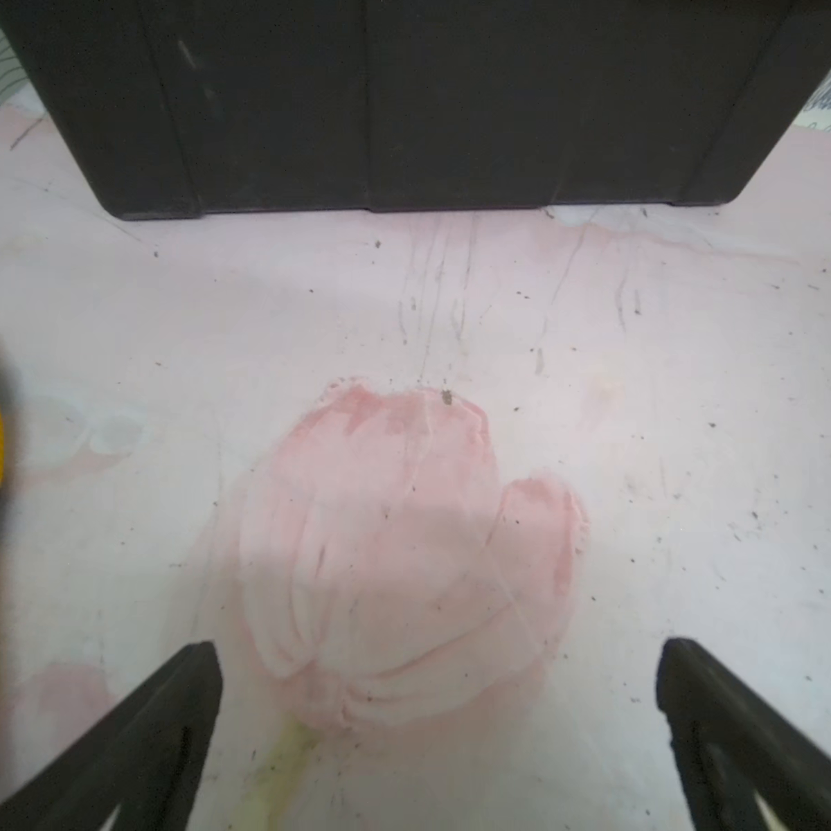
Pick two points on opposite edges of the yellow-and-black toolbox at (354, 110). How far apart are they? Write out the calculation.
True size ≈ 31.4 cm
Edge pixels: (48, 110), (800, 110)
Size in pixels = 800 - 48 = 752 px
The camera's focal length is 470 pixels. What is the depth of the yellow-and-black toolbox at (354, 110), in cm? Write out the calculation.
Depth = focal length · true size / size in pixels = 470 · 31.4 / 752 = 19.6 cm
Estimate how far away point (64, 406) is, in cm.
16.1
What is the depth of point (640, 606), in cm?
14.8
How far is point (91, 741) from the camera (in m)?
0.069
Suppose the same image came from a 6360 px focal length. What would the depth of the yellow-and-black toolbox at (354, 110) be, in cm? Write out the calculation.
Depth = focal length · true size / size in pixels = 6360 · 31.4 / 752 = 265.6 cm
